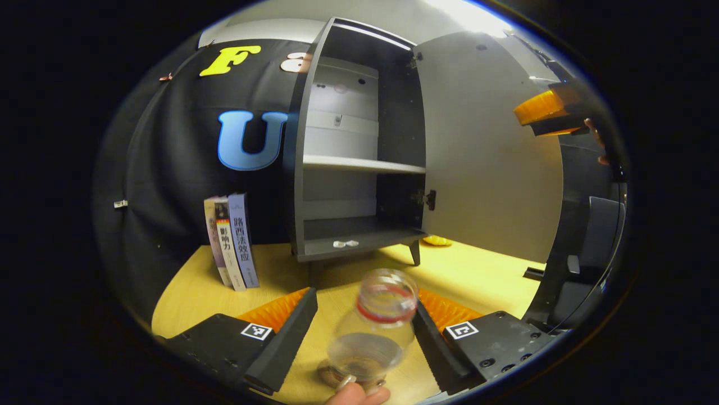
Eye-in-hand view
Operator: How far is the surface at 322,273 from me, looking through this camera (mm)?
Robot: 488
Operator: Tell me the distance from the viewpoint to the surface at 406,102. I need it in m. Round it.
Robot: 0.52
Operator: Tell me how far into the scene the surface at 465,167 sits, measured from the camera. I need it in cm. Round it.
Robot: 37
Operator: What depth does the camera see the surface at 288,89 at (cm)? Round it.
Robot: 62
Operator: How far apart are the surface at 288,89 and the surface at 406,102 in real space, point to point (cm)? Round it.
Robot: 53
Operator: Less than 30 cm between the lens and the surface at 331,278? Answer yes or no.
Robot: No
